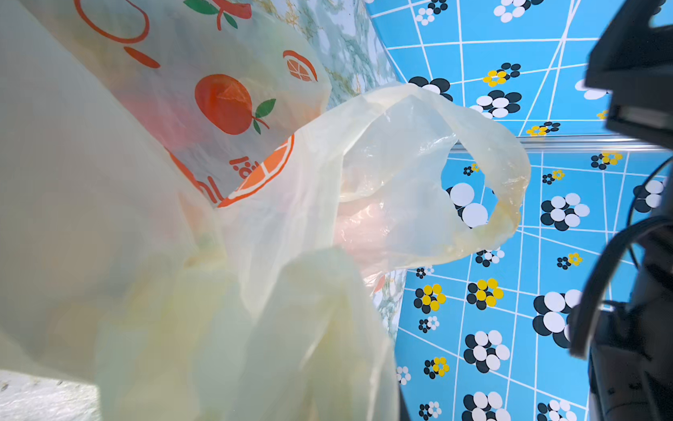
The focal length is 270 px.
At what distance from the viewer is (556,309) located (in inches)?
25.55

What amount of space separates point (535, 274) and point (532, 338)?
0.155 m

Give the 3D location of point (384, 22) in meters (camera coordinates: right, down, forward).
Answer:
(0.104, -0.378, 0.554)

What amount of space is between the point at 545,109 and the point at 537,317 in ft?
1.692

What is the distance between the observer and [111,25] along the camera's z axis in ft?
0.610

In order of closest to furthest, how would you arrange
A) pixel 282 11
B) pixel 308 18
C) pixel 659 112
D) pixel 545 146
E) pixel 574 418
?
pixel 659 112, pixel 282 11, pixel 308 18, pixel 574 418, pixel 545 146

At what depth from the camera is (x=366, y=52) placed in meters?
0.507

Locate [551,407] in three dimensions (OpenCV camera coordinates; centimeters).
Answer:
(52.5, 45.0, 61.3)

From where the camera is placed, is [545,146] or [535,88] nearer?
[535,88]

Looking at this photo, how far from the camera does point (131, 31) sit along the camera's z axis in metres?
0.193

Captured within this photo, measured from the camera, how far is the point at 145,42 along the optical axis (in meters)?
0.199

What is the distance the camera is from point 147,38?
200mm

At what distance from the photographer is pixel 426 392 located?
2.512 feet

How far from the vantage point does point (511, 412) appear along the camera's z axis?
65.4 cm

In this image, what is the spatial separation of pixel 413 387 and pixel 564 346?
1.350 feet

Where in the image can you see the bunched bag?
[218, 307]

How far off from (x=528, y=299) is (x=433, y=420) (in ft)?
1.340

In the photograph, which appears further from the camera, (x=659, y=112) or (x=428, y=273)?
(x=428, y=273)
